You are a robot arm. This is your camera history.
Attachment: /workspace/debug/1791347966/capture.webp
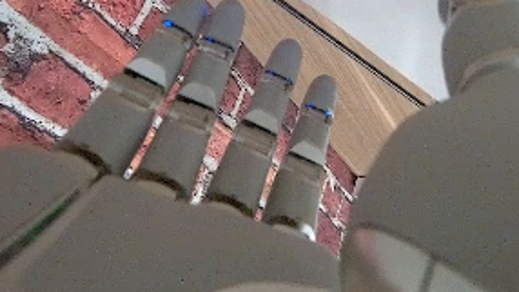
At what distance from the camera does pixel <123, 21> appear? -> Seen from the camera, pixel <123, 21> lies at a depth of 50.5 centimetres.
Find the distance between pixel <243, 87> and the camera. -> The camera sees pixel <243, 87> at a depth of 65.1 centimetres.
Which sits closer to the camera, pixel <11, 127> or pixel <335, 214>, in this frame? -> For pixel <11, 127> versus pixel <335, 214>, closer to the camera is pixel <11, 127>.
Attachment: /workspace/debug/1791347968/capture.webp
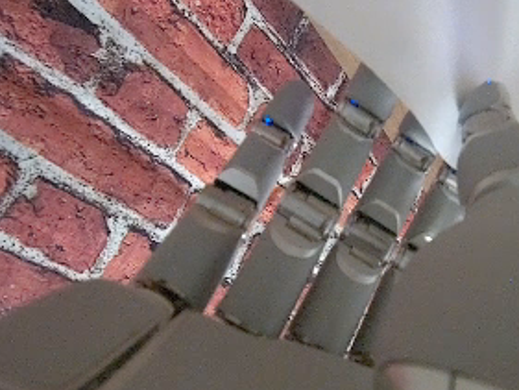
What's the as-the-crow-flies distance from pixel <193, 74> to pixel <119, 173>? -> The real-world distance between pixel <193, 74> and pixel <119, 173> is approximately 12.9 centimetres.
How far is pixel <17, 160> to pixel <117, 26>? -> The straight-line distance between pixel <17, 160> and pixel <117, 26> is 14.8 centimetres.
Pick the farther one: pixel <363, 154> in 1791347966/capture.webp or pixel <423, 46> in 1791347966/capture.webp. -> Comparing pixel <363, 154> in 1791347966/capture.webp with pixel <423, 46> in 1791347966/capture.webp, the object at greater depth is pixel <363, 154> in 1791347966/capture.webp.
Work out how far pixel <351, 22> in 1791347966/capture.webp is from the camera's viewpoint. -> As far as I can tell, pixel <351, 22> in 1791347966/capture.webp is 16.0 centimetres from the camera.
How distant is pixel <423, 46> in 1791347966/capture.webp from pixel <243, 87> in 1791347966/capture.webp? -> Measured point to point, pixel <243, 87> in 1791347966/capture.webp and pixel <423, 46> in 1791347966/capture.webp are 48.9 centimetres apart.
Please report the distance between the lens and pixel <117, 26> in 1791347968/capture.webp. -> Seen from the camera, pixel <117, 26> in 1791347968/capture.webp lies at a depth of 46.6 centimetres.
